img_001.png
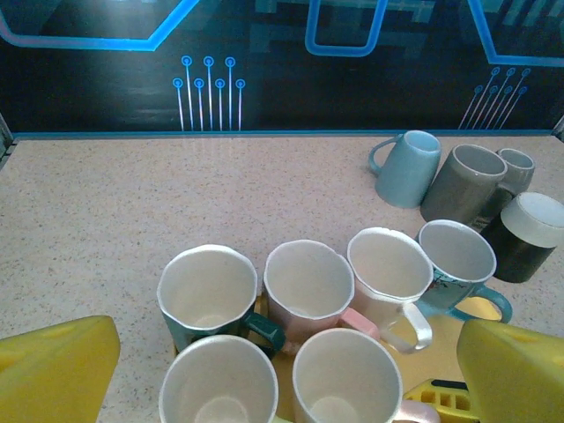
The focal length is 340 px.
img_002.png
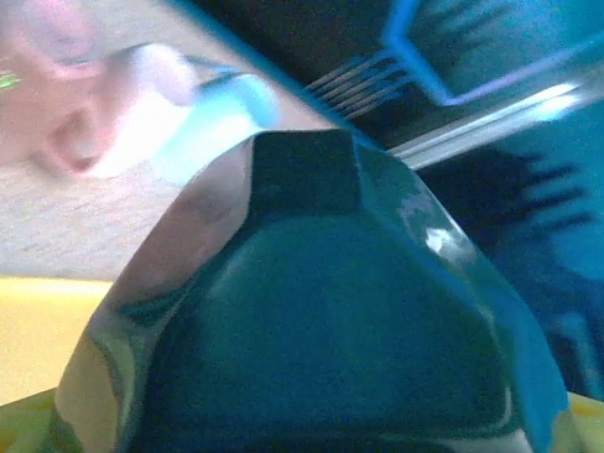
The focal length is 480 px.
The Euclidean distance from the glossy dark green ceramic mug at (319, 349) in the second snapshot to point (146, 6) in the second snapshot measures 53.9 cm.
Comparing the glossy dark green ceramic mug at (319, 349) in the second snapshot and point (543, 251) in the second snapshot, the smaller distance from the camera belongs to the glossy dark green ceramic mug at (319, 349) in the second snapshot.
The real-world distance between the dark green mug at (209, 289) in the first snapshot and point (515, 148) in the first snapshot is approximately 72.7 cm.
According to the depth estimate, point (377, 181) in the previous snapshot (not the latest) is 57.3 cm from the camera.
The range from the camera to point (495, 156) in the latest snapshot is 84.9 cm.
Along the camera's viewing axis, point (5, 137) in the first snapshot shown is 59.7 cm out.
